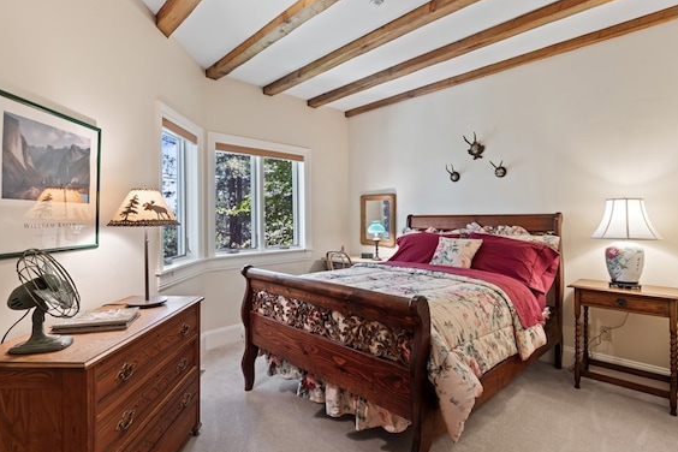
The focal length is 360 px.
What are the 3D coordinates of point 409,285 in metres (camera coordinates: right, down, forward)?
(0.48, 0.41, 2.51)

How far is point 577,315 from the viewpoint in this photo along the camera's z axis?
9.33ft

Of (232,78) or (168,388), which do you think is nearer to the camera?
(168,388)

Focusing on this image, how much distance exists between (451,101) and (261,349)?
3.21 metres

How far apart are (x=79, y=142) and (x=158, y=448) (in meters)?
1.57

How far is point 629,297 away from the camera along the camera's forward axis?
103 inches

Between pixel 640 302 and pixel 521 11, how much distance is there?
2214 millimetres

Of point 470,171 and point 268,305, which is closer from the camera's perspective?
point 268,305

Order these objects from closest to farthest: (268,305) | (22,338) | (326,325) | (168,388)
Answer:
(22,338), (168,388), (326,325), (268,305)

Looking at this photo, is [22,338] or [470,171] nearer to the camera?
[22,338]

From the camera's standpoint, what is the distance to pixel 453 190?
3.99 meters

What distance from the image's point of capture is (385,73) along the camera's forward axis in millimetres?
3656

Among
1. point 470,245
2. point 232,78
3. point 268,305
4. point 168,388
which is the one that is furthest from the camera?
point 232,78

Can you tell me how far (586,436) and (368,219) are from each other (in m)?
3.14

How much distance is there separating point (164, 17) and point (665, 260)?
161 inches

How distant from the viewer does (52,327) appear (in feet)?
4.83

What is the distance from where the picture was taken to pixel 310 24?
2.72m

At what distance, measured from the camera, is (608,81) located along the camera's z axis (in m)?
3.02

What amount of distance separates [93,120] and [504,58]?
11.3 feet

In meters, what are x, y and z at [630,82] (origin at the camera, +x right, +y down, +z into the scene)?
(2.30, -1.14, 2.92)

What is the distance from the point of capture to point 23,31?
56.6 inches

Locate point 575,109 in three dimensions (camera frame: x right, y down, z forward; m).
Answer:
(2.04, -1.01, 3.19)

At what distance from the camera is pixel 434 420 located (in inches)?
71.6
